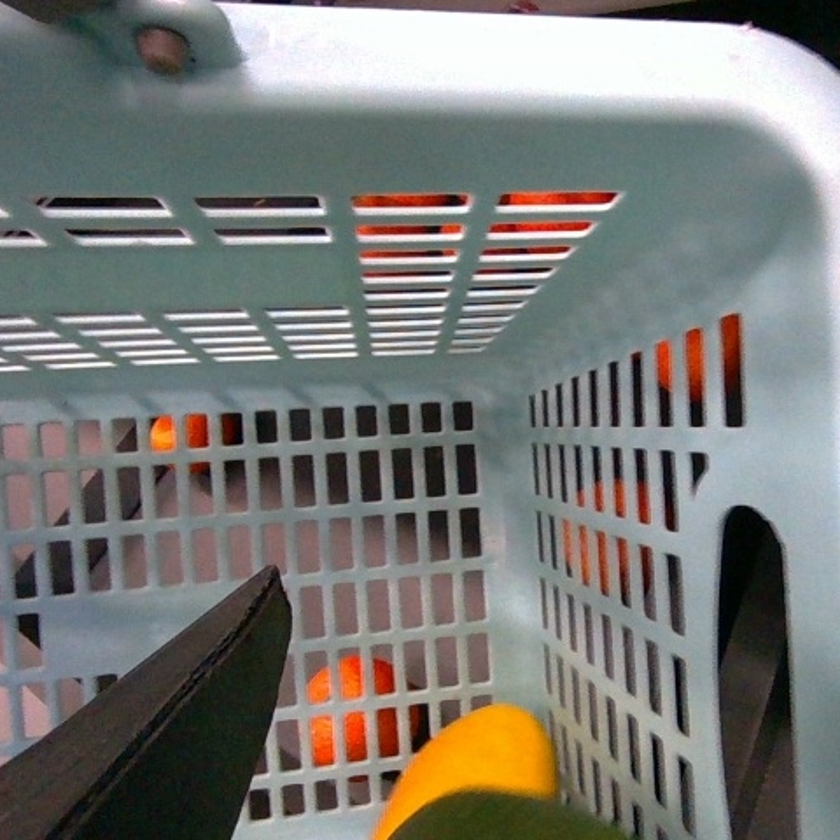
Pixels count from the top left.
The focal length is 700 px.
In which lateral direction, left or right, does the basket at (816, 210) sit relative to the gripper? My answer: right.
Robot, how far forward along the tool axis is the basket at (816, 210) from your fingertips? Around 56 mm forward.
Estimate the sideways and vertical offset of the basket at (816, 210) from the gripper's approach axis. You'd move 50 mm right and 40 mm up.
